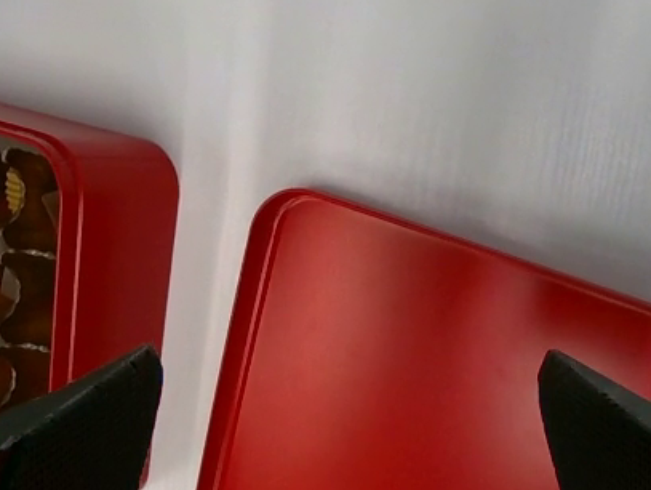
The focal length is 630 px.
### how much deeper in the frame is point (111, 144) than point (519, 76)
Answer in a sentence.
Compared with point (519, 76), point (111, 144) is farther from the lens by 5.6 centimeters.

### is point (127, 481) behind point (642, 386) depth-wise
no

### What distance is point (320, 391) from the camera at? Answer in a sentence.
Point (320, 391) lies at roughly 25.5 centimeters from the camera.

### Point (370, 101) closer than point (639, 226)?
no

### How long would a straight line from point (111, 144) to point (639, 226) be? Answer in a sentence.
Point (639, 226) lies at a distance from point (111, 144) of about 20.2 centimeters.

